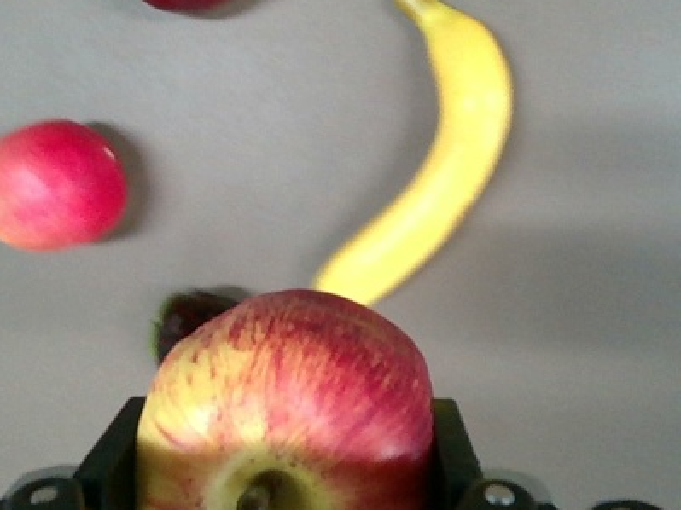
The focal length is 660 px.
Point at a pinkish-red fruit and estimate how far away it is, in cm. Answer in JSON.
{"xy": [50, 188], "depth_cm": 35.0}
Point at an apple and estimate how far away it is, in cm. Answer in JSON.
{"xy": [285, 427], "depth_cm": 12.7}
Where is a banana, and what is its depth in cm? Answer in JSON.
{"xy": [403, 236], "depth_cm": 36.3}
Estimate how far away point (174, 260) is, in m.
0.415
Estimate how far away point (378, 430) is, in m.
0.129
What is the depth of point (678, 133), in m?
0.372
